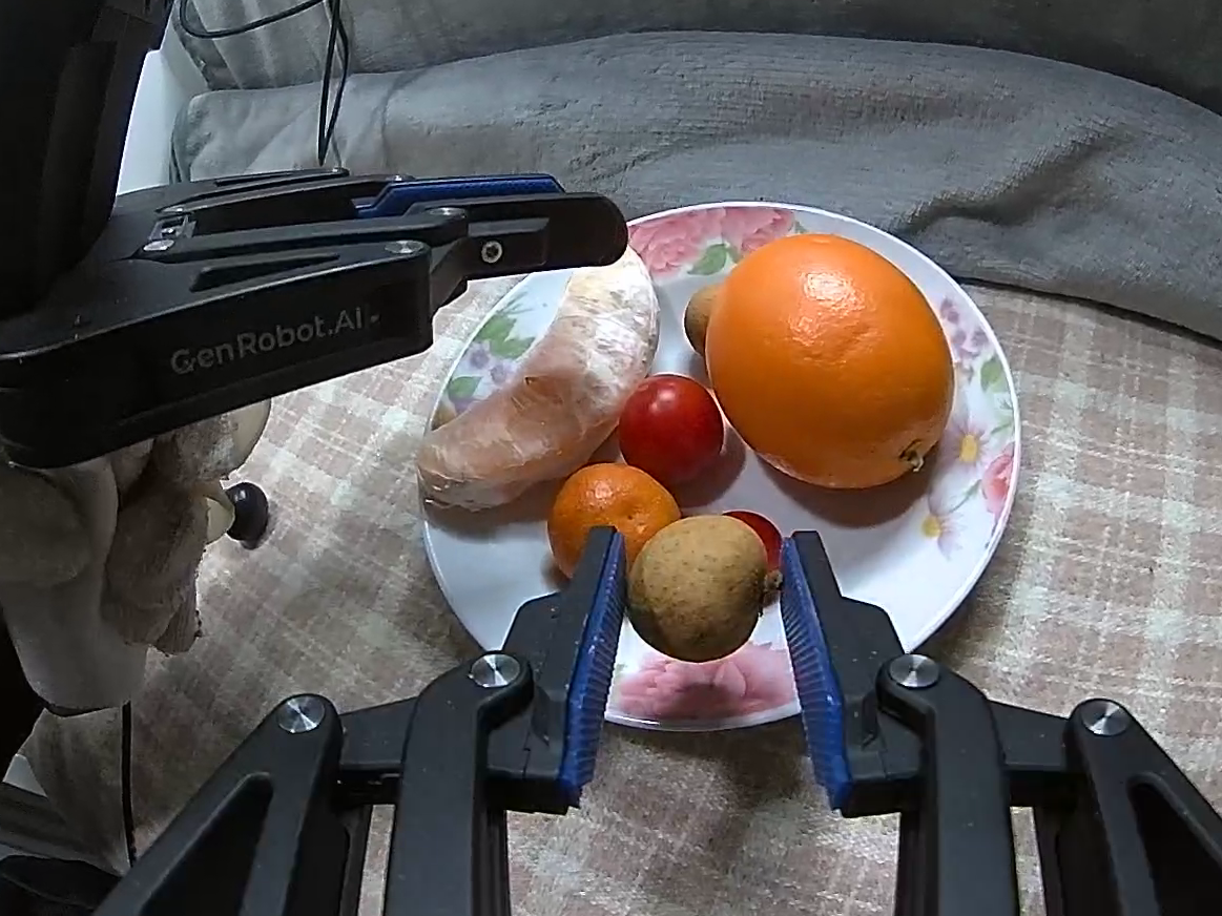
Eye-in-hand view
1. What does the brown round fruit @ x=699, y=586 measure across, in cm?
2.6 centimetres
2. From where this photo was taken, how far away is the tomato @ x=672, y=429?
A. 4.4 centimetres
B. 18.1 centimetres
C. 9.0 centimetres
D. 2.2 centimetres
B
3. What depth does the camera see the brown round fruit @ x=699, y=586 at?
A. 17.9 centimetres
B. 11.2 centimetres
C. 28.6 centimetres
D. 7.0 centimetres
B
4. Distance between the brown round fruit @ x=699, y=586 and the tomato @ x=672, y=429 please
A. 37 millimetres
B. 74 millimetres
B
